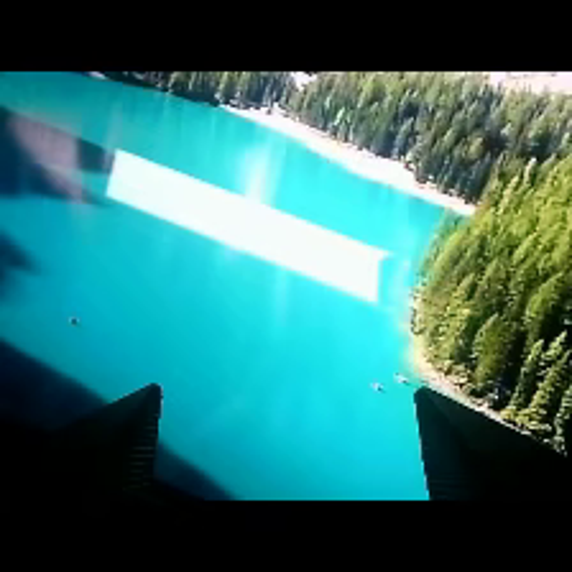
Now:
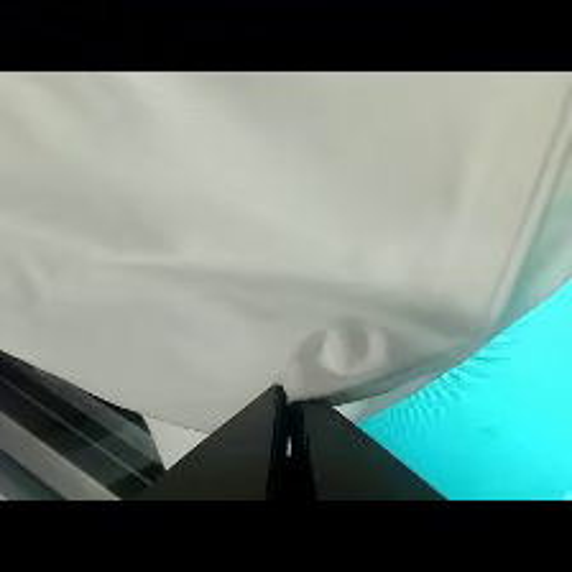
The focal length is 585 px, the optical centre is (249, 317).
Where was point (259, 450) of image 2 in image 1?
on the gripper
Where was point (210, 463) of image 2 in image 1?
on the gripper
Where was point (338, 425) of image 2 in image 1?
on the gripper
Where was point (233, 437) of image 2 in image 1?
on the gripper
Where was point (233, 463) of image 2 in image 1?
on the gripper
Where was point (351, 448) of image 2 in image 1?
on the gripper
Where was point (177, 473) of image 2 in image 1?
on the gripper
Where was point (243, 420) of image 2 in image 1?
on the gripper
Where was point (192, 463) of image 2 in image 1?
on the gripper
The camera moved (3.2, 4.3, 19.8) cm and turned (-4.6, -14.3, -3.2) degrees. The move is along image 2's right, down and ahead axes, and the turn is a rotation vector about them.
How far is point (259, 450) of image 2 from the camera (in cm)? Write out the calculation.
In image 1: it moves with the camera, so can't triangulate
Depth ≈ 11.8 cm
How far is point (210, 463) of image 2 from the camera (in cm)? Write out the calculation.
In image 1: it moves with the camera, so can't triangulate
Depth ≈ 11.1 cm
